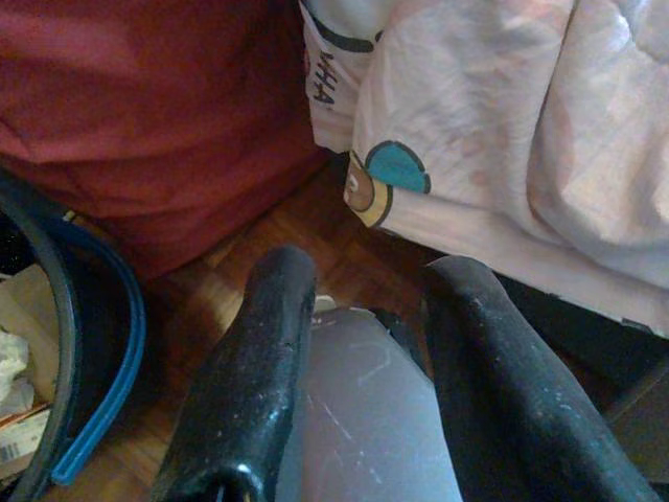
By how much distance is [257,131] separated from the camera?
0.441 metres

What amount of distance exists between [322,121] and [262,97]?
88mm

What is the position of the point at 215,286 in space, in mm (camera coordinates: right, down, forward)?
(-157, 45, 554)

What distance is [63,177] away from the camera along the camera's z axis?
33.8 centimetres

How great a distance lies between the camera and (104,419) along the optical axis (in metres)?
0.281

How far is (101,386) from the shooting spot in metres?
0.300

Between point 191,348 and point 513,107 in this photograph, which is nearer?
point 513,107

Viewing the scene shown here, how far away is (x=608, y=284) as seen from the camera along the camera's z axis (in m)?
0.274

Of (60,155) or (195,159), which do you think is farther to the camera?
(195,159)

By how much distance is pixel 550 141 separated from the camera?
0.757 feet

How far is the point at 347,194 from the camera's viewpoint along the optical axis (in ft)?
1.115

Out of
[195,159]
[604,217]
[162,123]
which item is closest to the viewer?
[604,217]

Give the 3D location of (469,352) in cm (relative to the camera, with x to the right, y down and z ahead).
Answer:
(2.2, 1.6, 6.9)

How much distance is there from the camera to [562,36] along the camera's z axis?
20.3cm

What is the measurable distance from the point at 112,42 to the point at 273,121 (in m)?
0.201

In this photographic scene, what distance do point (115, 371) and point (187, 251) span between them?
21.1 cm

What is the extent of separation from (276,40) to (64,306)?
0.982 feet

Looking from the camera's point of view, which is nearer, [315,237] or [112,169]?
[112,169]

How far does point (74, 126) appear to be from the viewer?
298mm

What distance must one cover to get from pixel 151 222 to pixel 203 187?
0.212ft

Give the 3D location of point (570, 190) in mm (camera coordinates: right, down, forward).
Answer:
(129, -34, 232)

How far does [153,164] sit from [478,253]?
0.927 feet

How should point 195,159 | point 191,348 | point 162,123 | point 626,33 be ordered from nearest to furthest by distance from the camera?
point 626,33, point 162,123, point 195,159, point 191,348
